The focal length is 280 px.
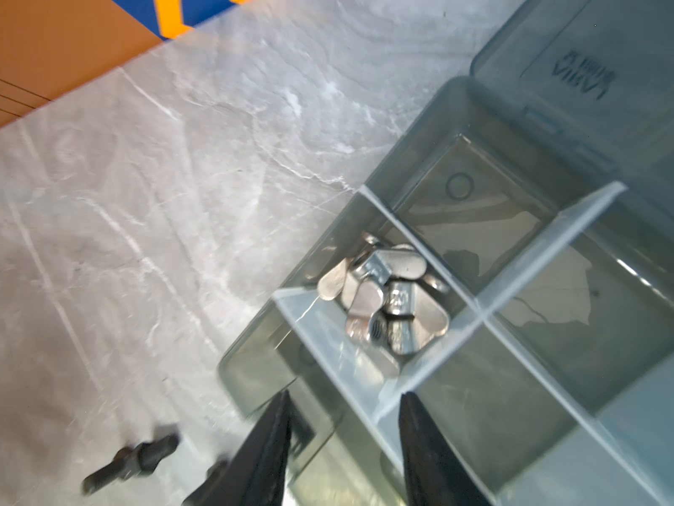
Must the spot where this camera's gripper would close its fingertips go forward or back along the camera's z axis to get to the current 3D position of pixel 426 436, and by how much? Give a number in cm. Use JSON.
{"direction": "back", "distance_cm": 2.3}

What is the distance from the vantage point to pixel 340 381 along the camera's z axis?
0.423ft

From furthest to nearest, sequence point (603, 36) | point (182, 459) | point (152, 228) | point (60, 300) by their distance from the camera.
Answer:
point (60, 300) → point (152, 228) → point (182, 459) → point (603, 36)

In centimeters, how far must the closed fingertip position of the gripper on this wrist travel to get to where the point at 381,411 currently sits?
3.5

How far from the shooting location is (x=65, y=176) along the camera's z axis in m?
0.334

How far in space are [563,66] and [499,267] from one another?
0.096 m

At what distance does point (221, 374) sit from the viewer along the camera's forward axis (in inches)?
6.63

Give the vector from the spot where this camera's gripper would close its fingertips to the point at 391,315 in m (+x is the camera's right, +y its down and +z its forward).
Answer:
(0.029, -0.015, 0.065)

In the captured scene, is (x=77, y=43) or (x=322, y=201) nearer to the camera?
(x=322, y=201)

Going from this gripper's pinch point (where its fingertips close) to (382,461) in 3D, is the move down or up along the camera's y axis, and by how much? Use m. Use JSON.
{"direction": "down", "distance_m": 0.072}

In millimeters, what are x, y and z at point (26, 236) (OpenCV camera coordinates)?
(-384, -19, 362)

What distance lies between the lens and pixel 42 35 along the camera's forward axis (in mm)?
269

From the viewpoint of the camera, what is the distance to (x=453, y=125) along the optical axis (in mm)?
158

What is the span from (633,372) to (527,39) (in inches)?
6.20

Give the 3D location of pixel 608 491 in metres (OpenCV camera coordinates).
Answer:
(0.098, 0.080, 0.101)

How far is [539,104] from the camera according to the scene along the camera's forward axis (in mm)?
133

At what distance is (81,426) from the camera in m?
0.301

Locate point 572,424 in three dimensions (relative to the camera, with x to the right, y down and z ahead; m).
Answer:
(0.117, 0.080, 0.139)

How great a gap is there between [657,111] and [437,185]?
10.4 cm

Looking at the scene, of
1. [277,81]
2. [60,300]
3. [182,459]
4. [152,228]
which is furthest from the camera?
[60,300]

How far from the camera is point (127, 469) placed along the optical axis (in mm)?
258

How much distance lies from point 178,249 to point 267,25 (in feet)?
0.631

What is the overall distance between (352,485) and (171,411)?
0.557 feet

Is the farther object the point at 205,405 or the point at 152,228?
the point at 152,228

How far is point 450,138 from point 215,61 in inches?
8.50

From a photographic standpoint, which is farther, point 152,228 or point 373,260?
point 152,228

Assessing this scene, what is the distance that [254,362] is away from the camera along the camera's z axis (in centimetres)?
19.1
